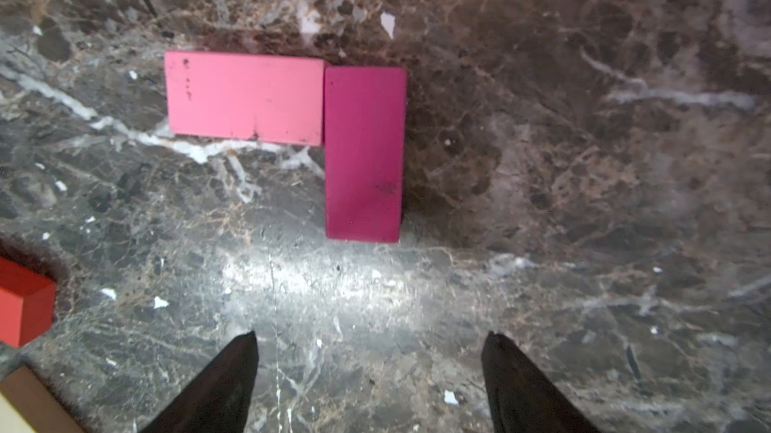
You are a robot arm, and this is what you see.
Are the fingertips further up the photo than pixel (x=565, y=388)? Yes
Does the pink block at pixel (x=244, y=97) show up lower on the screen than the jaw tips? No
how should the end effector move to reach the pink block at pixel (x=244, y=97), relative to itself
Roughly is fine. Left: 46mm; up: 63mm; forward: 48mm
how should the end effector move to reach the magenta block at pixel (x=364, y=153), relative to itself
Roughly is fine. Left: 2mm; up: 47mm; forward: 39mm
